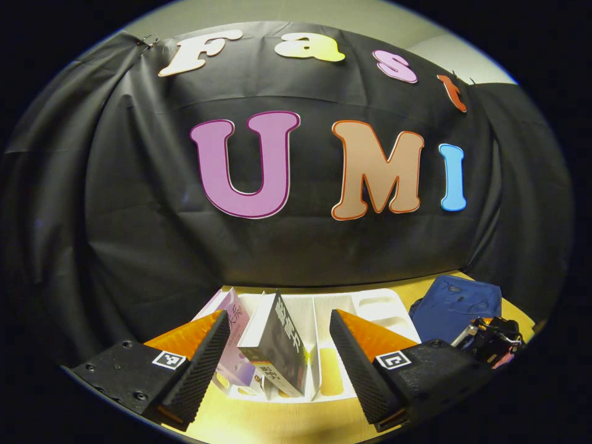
How far back from the lens is the dark book at pixel <275, 343>?
Answer:
Roughly 23.2 cm
How far back from the lens is point <373, 189>?
Answer:
Roughly 51.3 cm
How far back from the lens is point <425, 269>?
Answer:
Roughly 67.0 cm
How far back from the lens is point <303, 126>?
Answer:
Roughly 44.5 cm
How far back from the lens is point <218, 135>?
Answer:
Roughly 42.9 cm
How far back from the lens is point <403, 160>?
Answer:
Roughly 49.9 cm
Along the viewing direction, how far away is point <396, 191>?
Answer:
Roughly 53.2 cm
Estimate how far from the lens point <395, 237> is.
Answer:
Roughly 59.7 cm
